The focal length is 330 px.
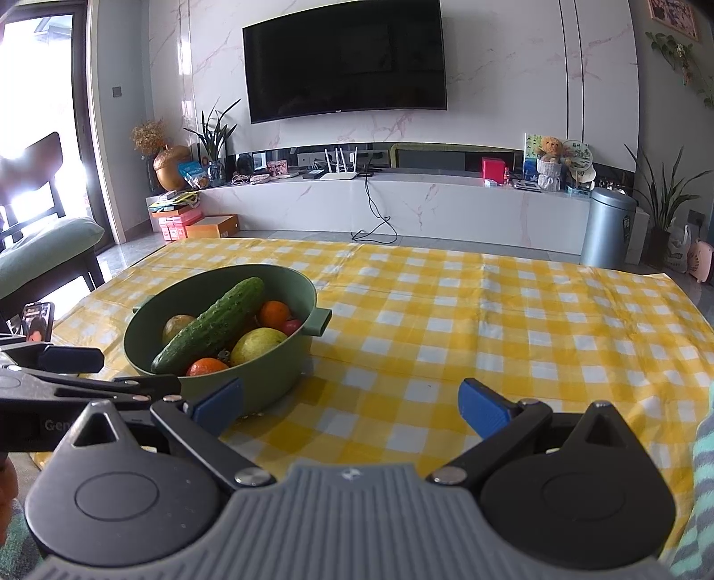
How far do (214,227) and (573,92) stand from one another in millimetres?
2246

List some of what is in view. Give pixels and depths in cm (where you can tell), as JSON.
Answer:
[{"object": "green-cushioned chair", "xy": [40, 254]}, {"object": "cloth", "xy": [512, 321], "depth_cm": 38.0}, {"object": "grey bin", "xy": [607, 227], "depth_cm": 115.6}, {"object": "cucumber", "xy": [209, 328], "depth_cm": 28.3}, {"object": "green two-handled bowl", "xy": [277, 370], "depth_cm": 25.3}]

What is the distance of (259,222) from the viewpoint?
1999 millimetres

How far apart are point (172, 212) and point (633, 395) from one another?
2.362 metres

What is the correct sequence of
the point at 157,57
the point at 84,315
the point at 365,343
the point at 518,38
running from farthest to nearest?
the point at 157,57
the point at 518,38
the point at 84,315
the point at 365,343

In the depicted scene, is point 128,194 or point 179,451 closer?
point 179,451

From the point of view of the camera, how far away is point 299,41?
1.486 meters

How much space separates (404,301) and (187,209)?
6.720 feet

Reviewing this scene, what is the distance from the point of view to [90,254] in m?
0.739

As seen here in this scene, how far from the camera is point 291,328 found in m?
0.327

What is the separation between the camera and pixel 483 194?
1516 mm

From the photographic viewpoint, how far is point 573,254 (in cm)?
147.2

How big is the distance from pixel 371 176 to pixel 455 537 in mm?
1852

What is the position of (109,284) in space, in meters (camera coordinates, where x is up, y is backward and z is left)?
(0.033, -0.565, 0.508)

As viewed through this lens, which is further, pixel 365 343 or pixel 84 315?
pixel 84 315

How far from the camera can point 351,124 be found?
1769 mm

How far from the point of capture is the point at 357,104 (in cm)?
162.3

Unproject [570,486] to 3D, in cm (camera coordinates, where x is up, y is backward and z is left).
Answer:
(-3.5, -4.6, -4.1)
